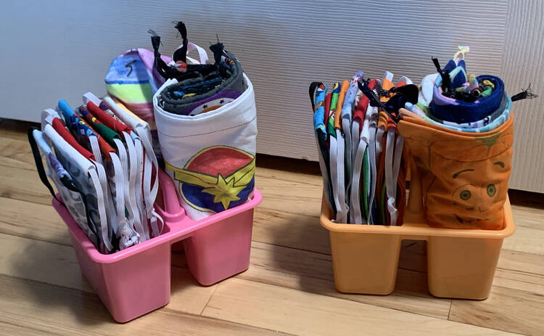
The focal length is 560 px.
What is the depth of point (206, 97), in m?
0.920
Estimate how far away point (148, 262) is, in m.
0.989
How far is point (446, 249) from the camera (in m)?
0.981
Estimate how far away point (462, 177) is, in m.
0.893
